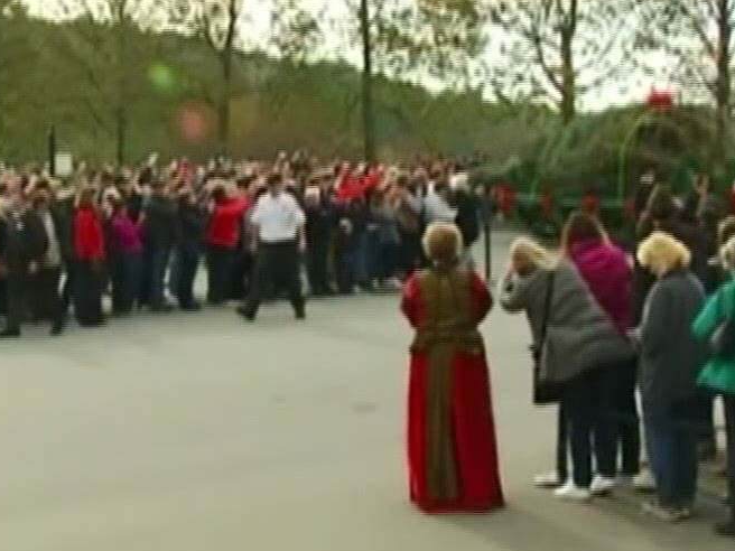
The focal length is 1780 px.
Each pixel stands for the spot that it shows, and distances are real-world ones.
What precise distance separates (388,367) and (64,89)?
39091 mm

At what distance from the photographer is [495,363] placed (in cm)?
1721

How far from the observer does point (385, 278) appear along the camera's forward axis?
2674cm

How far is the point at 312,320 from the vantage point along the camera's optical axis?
71.8ft

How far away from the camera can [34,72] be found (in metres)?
54.3

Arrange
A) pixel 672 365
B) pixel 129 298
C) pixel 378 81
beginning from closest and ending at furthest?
1. pixel 672 365
2. pixel 129 298
3. pixel 378 81

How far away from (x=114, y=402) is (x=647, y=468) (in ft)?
17.8

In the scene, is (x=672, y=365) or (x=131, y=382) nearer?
(x=672, y=365)

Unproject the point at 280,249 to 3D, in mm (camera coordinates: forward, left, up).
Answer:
(22624, 1100, 330)

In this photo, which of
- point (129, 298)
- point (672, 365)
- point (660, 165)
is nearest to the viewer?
point (672, 365)

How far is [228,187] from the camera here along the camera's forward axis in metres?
23.7

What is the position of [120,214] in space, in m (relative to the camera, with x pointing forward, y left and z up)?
(21.96, 3.03, 0.75)

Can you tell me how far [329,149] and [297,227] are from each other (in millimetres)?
32530

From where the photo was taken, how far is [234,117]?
56.4 meters

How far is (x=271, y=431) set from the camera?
13.5 metres

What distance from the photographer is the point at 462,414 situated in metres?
10.5

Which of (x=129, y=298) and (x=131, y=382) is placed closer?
(x=131, y=382)

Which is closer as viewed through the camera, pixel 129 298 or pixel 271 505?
pixel 271 505

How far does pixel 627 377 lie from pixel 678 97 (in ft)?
105

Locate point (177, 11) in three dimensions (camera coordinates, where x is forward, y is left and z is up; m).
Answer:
(52.55, 5.55, 7.69)

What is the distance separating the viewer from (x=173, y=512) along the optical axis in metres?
10.6

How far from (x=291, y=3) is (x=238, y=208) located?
29581 millimetres

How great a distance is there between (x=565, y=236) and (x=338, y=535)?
2.67 metres
